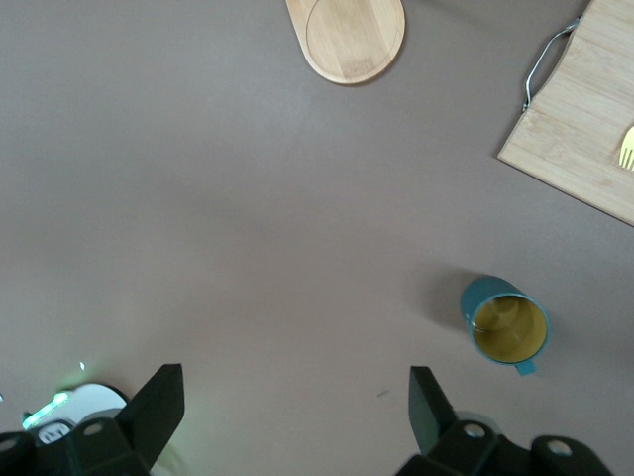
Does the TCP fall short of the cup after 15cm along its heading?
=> Yes.
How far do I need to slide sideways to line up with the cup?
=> 25.4cm right to line up with the cup.
